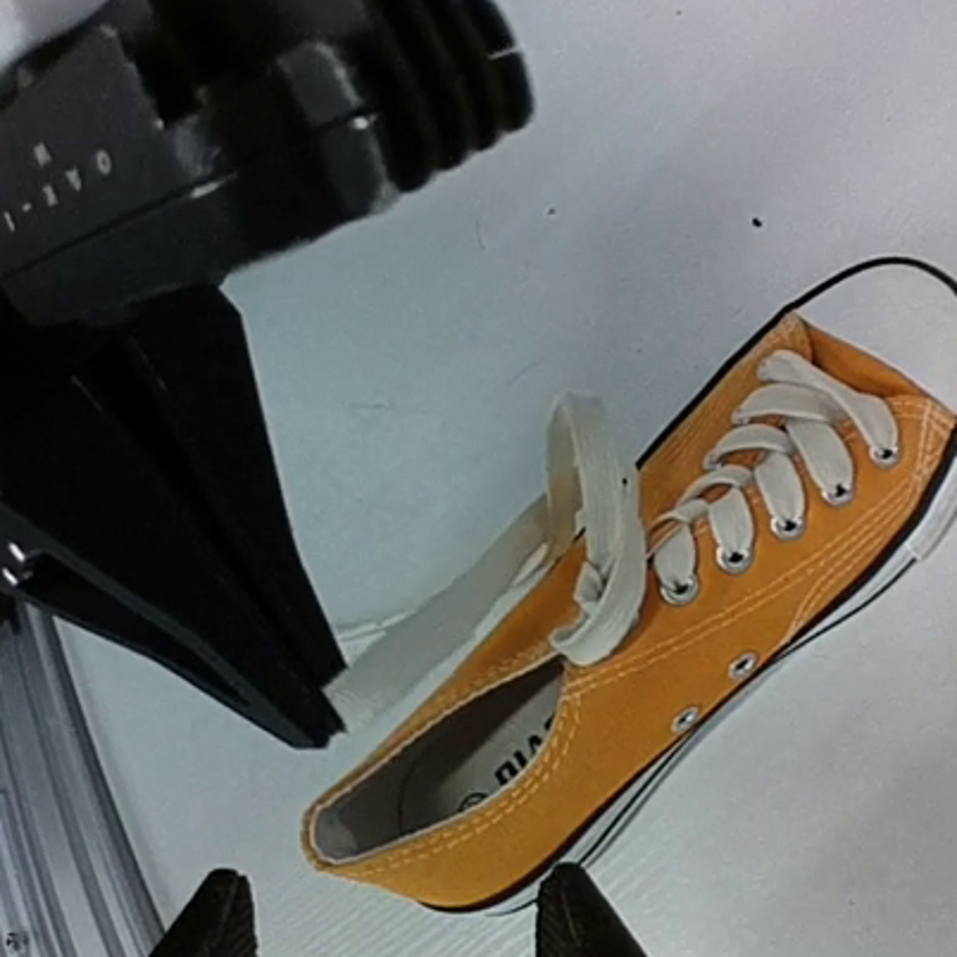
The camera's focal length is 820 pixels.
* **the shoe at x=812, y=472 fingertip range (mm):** 152
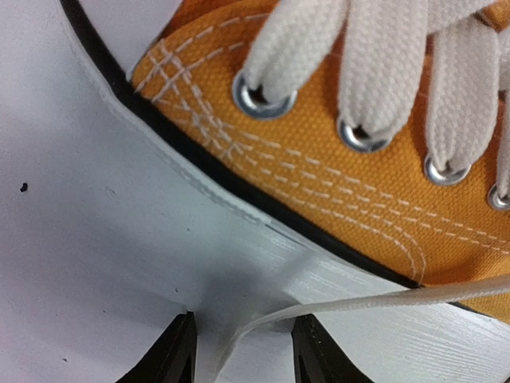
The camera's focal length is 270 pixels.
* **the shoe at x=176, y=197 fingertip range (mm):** 55
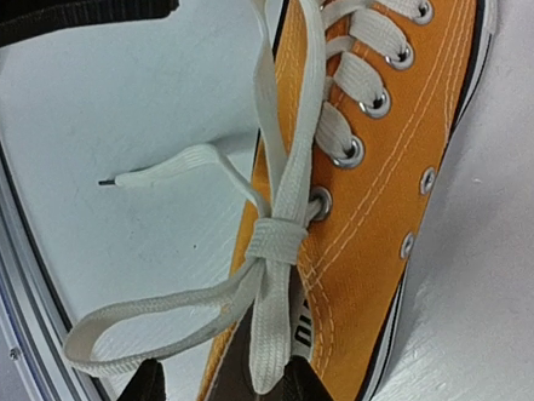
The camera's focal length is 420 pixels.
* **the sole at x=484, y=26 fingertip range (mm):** 132
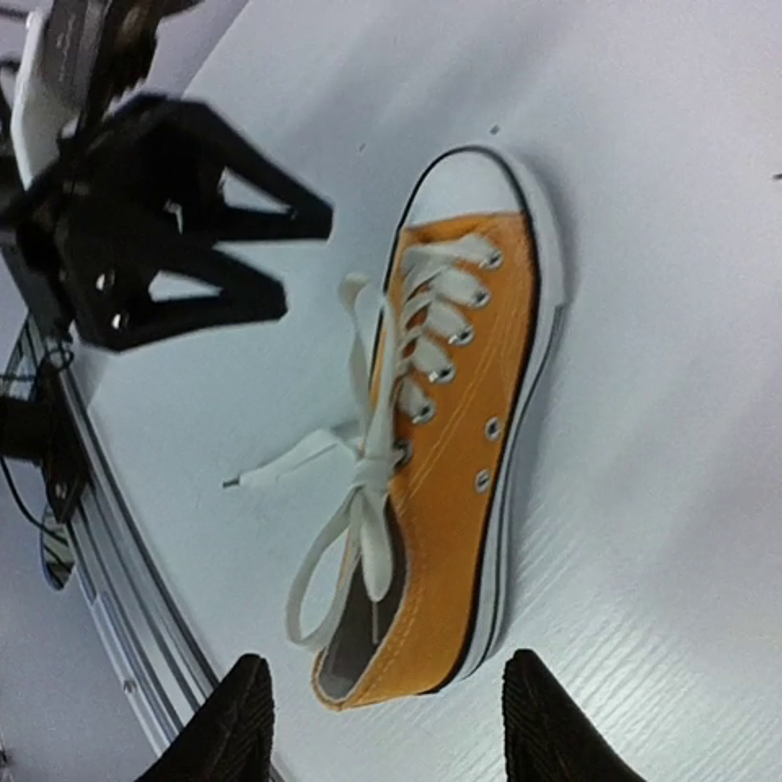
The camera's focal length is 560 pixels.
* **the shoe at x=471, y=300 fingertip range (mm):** 149
